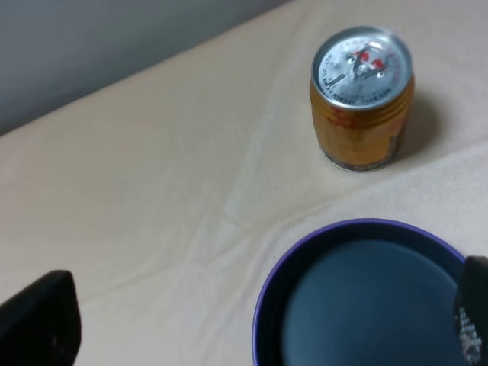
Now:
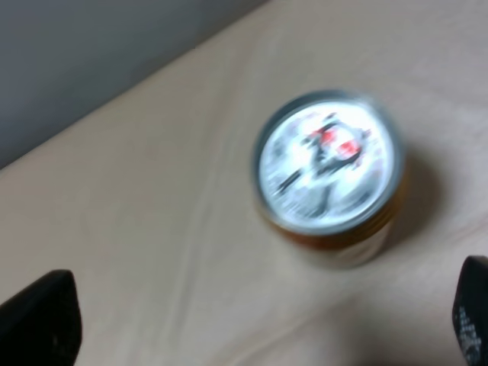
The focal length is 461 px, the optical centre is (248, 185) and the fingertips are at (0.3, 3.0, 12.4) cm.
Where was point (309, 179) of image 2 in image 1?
[350, 80]
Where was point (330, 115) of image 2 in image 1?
[366, 43]
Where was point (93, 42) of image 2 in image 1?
out of view
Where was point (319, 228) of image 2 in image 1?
[354, 107]
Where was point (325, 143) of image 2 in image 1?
[362, 60]
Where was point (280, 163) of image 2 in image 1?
[331, 69]
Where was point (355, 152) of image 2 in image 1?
[381, 66]
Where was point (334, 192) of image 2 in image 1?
[366, 88]
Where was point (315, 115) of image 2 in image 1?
[356, 43]
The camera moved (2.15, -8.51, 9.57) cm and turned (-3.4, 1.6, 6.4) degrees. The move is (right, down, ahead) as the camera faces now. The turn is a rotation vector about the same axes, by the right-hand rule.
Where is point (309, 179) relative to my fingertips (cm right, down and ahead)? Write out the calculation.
Same point in image 1: (350, 80)
Lens distortion: small
With the camera's turn undone = (350, 80) rotated by (3.4, -1.6, -6.4) degrees = (324, 41)
Parallax in y = 41 − 179 = -138 px
Pixels from centre = 41 − 185 = -144 px
Depth = (focal length × move down − pixels from centre × move ahead) / parallax = (461 × (-8.51) − (-144) × 9.57) / (-138) = (-3923.11 − (-1378.08)) / (-138) = -2545.03 / (-138) = 18.4 cm
Right of the camera = (x − centre x) × depth / focal length = (309 − 248) × 18.4 / 461 = 2.4 cm
Down from the camera = (y − centre y) × depth / focal length = (179 − 185) × 18.4 / 461 = -0.2 cm
From the fingertips = (right, down, depth) − fingertips = (2.4, -0.2, 18.4) − (0.3, 3.0, 12.4) = (2.1, -3.2, 6.0) cm
Is that point where the fingertips would close? no
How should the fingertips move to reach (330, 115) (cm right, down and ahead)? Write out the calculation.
Same point in image 1: (366, 43)
Lens distortion: small
With the camera's turn undone = (366, 43) rotated by (3.4, -1.6, -6.4) degrees = (336, 2)
Parallax in y = 2 − 115 = -113 px
Pixels from centre = 2 − 185 = -183 px
Depth = (focal length × move down − pixels from centre × move ahead) / parallax = (461 × (-8.51) − (-183) × 9.57) / (-113) = (-3923.11 − (-1751.31)) / (-113) = -2171.8 / (-113) = 19.2 cm
Right of the camera = (x − centre x) × depth / focal length = (330 − 248) × 19.2 / 461 = 3.4 cm
Down from the camera = (y − centre y) × depth / focal length = (115 − 185) × 19.2 / 461 = -2.9 cm
From the fingertips = (right, down, depth) − fingertips = (3.4, -2.9, 19.2) − (0.3, 3.0, 12.4) = (3.1, -5.9, 6.8) cm
Is that point where the fingertips would close? no
